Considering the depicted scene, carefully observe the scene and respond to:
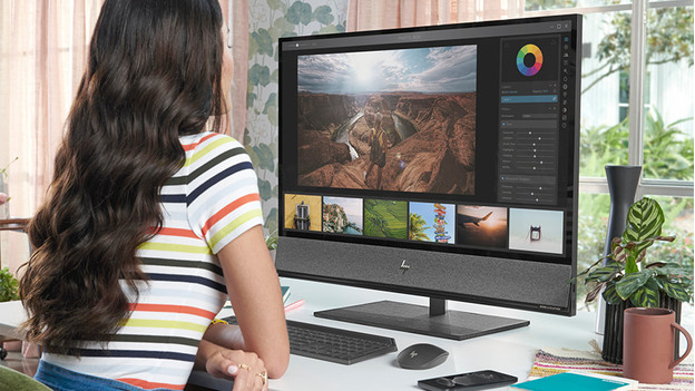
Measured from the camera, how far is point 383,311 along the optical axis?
1553mm

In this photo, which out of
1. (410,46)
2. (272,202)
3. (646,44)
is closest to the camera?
(410,46)

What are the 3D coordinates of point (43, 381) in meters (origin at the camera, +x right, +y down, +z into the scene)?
(-0.42, 0.26, 1.01)

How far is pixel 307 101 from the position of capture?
1.58 m

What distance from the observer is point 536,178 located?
1285mm

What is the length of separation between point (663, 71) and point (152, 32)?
8.57 feet

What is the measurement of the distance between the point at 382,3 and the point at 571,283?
214 cm

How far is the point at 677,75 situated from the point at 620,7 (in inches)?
14.5

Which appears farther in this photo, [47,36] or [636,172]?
[47,36]

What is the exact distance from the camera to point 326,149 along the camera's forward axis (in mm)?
1551

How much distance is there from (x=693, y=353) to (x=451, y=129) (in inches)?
22.5

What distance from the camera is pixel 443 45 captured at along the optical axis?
138cm

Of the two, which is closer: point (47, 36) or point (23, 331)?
point (23, 331)

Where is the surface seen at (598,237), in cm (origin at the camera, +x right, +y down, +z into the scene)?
(111, 19, 321)

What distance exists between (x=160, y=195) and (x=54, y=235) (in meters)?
0.17

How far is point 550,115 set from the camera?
1.26 meters

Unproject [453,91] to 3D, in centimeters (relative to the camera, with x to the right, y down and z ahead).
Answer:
(20, -19, 136)

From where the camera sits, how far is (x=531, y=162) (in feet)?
4.22

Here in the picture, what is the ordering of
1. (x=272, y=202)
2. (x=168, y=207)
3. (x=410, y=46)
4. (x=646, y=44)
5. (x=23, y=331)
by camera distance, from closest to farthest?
1. (x=168, y=207)
2. (x=23, y=331)
3. (x=410, y=46)
4. (x=646, y=44)
5. (x=272, y=202)

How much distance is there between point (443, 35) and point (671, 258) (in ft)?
7.31

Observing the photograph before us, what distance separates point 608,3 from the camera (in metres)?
3.08

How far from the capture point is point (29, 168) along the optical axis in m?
4.16

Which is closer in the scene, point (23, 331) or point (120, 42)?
point (120, 42)
